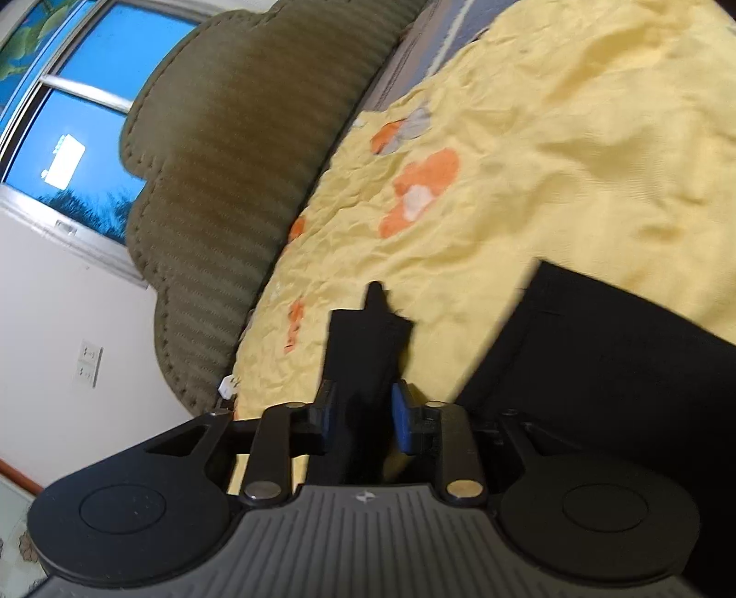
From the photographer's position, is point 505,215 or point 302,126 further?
point 302,126

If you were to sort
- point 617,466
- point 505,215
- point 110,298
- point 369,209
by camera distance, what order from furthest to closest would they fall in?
point 110,298
point 369,209
point 505,215
point 617,466

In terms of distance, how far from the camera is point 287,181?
3.929 feet

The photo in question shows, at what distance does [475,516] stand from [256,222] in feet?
4.093

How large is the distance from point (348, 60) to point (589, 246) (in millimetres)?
1622

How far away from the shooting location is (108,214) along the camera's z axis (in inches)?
39.38

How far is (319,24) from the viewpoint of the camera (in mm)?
1175

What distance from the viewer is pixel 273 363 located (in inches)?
16.38

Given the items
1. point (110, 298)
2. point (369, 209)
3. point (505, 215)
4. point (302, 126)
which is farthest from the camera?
point (302, 126)

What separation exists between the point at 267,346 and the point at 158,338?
80.2 cm

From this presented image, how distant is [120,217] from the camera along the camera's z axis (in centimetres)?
102.2

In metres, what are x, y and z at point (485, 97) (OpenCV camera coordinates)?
(0.091, -0.171, 0.216)

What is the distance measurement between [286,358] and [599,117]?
13.99 inches

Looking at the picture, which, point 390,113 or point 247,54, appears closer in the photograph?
point 390,113

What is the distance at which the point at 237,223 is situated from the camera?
1.131 meters

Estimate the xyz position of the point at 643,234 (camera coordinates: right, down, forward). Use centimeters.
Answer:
(9.8, -3.0, 9.1)

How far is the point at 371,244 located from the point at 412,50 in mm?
1052

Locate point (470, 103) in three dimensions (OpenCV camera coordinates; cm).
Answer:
(8.4, -17.8, 23.7)

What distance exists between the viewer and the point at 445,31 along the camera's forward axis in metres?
0.659

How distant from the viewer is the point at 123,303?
40.28 inches

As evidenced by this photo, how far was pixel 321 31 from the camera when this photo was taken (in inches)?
46.61

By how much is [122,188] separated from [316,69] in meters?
0.950

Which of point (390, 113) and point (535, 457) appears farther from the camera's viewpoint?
point (390, 113)
